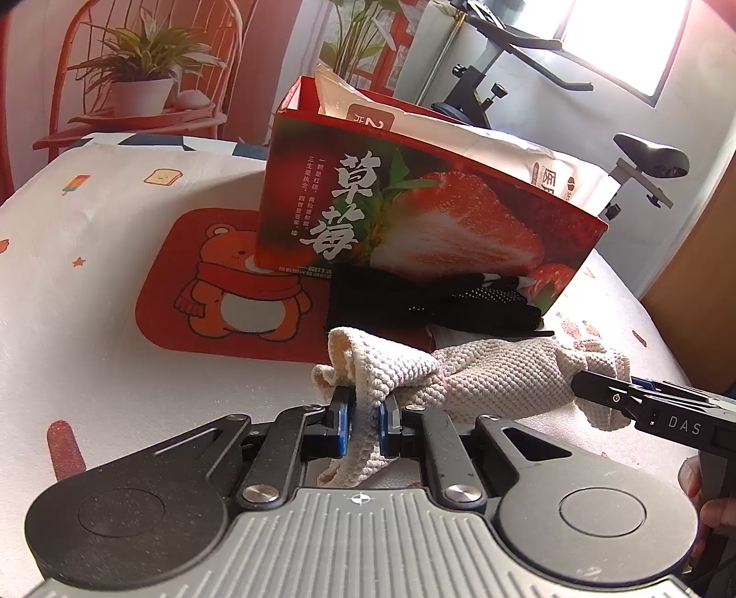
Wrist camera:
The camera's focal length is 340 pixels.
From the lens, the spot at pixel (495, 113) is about 46.8 inches away.
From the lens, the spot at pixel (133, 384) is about 6.5 inches away.
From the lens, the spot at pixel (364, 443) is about 5.2 inches away.
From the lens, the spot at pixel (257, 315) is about 9.2 inches away.
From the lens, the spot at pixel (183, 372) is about 7.3 inches away.
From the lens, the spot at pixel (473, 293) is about 10.3 inches away.
